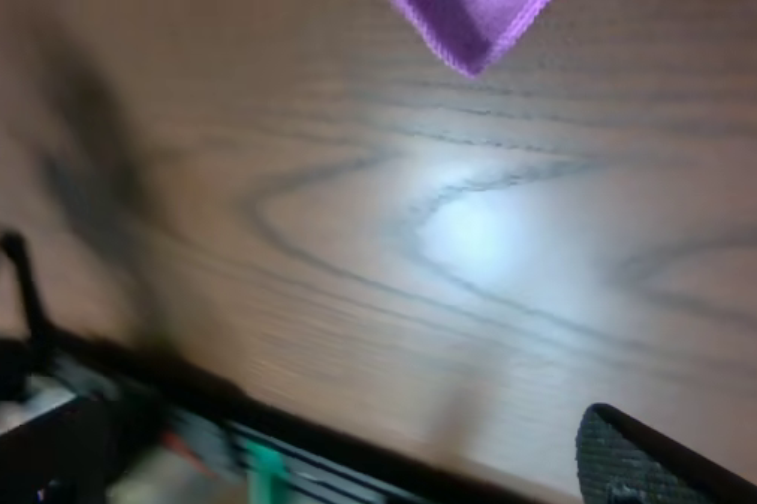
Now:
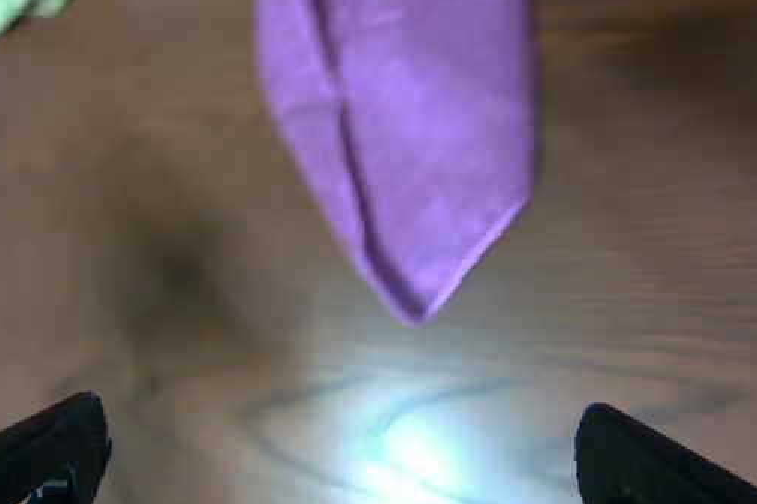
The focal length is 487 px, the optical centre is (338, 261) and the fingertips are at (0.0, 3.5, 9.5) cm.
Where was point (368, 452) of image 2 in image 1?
[400, 248]
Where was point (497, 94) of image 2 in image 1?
out of view
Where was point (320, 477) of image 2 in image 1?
[337, 273]
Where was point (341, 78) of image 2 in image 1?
out of view
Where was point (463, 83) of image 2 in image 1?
out of view
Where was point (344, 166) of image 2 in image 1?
out of view
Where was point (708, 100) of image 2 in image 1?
out of view
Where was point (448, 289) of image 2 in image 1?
[521, 19]
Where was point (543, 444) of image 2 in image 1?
[652, 251]
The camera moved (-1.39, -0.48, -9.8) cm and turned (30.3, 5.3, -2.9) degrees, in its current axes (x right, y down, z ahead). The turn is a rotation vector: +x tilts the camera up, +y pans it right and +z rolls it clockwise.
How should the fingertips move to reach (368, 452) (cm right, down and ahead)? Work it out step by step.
Match in image 1: (400, 248)
Lens distortion: small
Without the rotation = (400, 248) rotated by (-30.3, -5.3, 2.9) degrees = (352, 530)
Disparity in y = 530 - 452 = 78 px
Pixels from centre = 530 - 261 = 269 px
Depth = (focal length * move down - pixels from centre * move ahead) / disparity = (487 * (-0.48) - 269 * (-9.8)) / 78 = (-233.76 - (-2636.2)) / 78 = 2402.44 / 78 = 30.8 cm
Right of the camera = (x - centre x) * depth / focal length = (368 - 338) * 30.8 / 487 = 1.9 cm
Down from the camera = (y - centre y) * depth / focal length = (452 - 261) * 30.8 / 487 = 12.1 cm
From the fingertips = (right, down, depth) - fingertips = (1.9, 12.1, 30.8) - (0.0, 3.5, 9.5) = (1.9, 8.6, 21.3) cm
Between the fingers? no
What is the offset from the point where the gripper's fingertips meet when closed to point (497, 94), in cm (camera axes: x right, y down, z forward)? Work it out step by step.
Match in image 1: out of view, so can't triangulate
Depth ~ 26.5 cm
Right of the camera = (x - centre x) * depth / focal length = (497 - 338) * 26.5 / 487 = 8.7 cm
Down from the camera = (y - centre y) * depth / focal length = (94 - 261) * 26.5 / 487 = -9.1 cm
From the fingertips = (right, down, depth) - fingertips = (8.7, -9.1, 26.5) - (0.0, 3.5, 9.5) = (8.7, -12.6, 17.0) cm
Between the fingers? no
